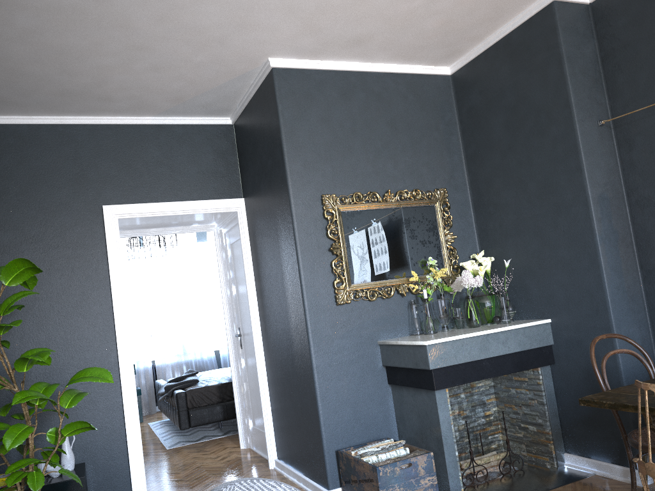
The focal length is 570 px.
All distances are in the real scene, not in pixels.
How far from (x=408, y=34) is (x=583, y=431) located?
285 cm

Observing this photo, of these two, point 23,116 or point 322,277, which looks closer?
point 322,277

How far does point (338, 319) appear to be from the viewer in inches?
152

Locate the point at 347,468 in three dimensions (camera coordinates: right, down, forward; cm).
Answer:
(12, 135, 357)

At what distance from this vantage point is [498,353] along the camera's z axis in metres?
3.61

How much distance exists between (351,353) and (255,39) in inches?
84.7

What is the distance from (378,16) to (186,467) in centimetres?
407

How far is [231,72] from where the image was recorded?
4043mm

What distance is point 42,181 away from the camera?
4.31 m

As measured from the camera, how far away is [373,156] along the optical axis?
4.15 metres

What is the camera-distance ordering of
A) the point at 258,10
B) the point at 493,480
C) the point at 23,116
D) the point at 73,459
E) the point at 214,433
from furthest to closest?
the point at 214,433, the point at 23,116, the point at 73,459, the point at 493,480, the point at 258,10

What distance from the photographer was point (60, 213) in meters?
4.33

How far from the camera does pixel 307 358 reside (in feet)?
12.5

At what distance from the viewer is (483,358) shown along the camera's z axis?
356 cm

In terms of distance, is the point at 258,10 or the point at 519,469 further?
the point at 519,469

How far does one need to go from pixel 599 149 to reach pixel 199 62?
2.64m

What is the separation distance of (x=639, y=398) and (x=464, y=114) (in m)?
2.91

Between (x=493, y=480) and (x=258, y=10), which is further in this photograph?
(x=493, y=480)

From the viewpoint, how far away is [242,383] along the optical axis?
18.2ft

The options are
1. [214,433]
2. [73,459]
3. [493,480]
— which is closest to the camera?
[493,480]

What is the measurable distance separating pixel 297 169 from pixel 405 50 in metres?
1.18

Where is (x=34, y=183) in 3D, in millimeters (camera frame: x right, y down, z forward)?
(-2216, -535, 4286)

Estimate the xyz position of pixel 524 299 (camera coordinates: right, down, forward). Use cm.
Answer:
(139, 32, 401)
